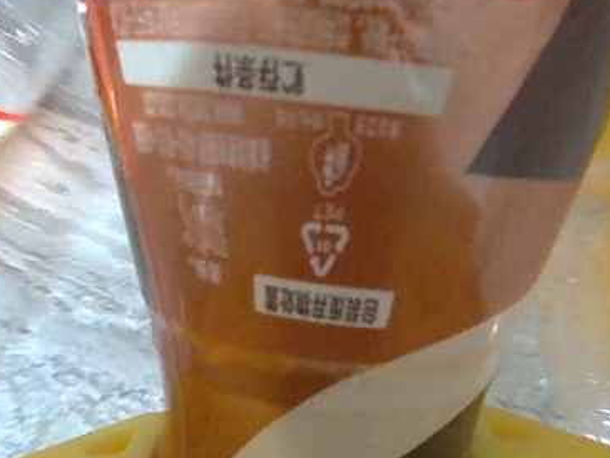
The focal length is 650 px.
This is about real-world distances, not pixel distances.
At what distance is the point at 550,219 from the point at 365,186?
2.1 centimetres

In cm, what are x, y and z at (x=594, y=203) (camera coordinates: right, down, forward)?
(6.1, -0.5, 13.7)

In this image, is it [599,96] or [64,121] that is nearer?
[599,96]

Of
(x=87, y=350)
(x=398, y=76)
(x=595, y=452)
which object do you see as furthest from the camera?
(x=87, y=350)

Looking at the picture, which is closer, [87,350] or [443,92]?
[443,92]

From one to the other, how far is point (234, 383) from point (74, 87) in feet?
0.38

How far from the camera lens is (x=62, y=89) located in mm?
154

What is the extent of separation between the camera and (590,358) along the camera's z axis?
136mm

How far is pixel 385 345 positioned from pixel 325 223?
0.01m

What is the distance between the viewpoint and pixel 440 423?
6.4 cm

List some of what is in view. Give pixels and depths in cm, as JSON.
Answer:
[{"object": "brown bottle", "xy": [316, 127], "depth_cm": 5.1}]

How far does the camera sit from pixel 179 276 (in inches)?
2.41

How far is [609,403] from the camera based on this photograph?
0.14m

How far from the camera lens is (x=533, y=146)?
55 mm

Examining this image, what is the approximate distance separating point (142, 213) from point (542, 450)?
53 millimetres

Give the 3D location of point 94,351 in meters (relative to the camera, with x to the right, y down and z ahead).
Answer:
(-0.049, 0.028, 0.151)

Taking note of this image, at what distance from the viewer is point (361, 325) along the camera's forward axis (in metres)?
0.06

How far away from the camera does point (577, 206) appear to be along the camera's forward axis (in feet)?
0.45
